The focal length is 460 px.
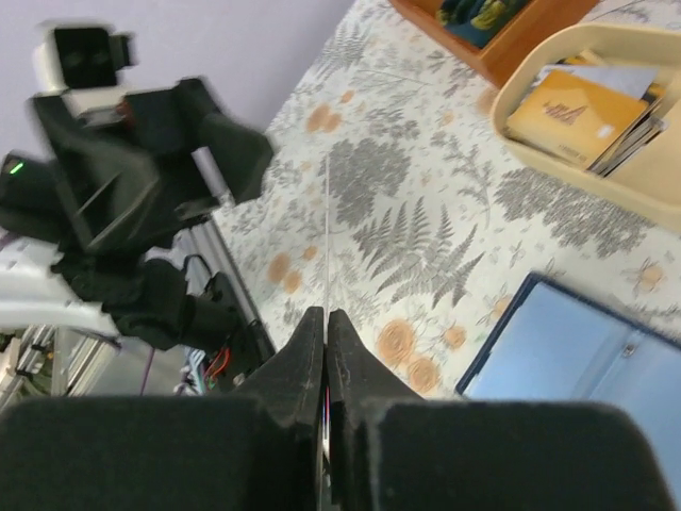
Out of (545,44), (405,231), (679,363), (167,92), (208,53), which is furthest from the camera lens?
(208,53)

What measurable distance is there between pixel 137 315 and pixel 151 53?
403 millimetres

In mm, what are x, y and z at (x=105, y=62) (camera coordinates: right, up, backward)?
(-163, 134, -314)

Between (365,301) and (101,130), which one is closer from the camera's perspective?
(101,130)

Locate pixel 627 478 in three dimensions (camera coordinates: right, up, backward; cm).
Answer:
(1.9, -1.5, -3.0)

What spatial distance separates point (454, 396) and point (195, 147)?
0.259 meters

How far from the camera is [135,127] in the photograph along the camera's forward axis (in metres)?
0.305

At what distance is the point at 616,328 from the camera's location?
0.273m

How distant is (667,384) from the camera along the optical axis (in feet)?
0.796

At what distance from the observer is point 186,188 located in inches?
12.28

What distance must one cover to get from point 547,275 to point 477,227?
0.075m

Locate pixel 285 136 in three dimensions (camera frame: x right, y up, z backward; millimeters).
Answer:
(-81, 175, -681)

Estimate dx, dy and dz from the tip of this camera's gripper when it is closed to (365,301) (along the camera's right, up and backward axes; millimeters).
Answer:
(28, -24, -289)

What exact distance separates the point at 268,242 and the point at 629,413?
0.444 m

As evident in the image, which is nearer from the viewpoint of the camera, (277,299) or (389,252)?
(389,252)

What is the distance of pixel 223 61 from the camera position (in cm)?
69.6

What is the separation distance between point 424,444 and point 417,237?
0.397m

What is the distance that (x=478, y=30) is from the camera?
0.382 metres

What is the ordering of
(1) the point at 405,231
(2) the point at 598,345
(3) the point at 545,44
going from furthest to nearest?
(1) the point at 405,231 > (3) the point at 545,44 > (2) the point at 598,345

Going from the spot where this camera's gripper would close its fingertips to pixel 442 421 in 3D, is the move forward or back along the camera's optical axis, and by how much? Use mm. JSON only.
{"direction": "back", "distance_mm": 116}

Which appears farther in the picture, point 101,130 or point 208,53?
point 208,53

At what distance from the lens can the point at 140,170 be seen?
224 millimetres

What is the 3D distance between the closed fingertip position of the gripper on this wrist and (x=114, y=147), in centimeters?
16.3

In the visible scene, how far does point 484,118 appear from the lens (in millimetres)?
421

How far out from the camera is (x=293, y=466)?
48mm

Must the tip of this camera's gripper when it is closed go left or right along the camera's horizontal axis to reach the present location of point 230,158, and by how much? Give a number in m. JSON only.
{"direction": "left", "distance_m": 0.067}

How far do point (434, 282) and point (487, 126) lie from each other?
15.0 cm
